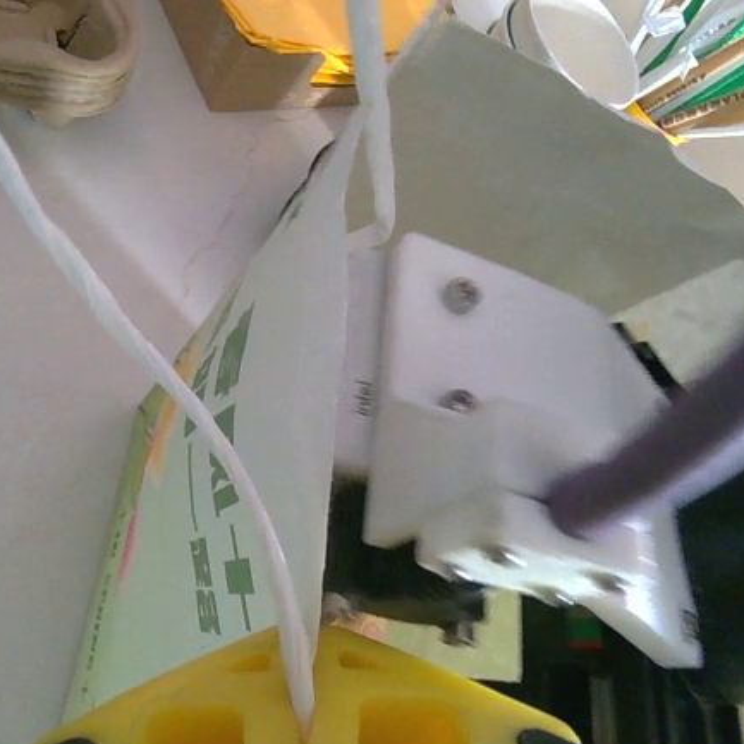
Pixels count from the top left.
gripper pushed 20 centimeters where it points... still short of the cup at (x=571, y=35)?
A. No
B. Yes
B
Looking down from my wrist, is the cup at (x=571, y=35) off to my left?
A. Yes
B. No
B
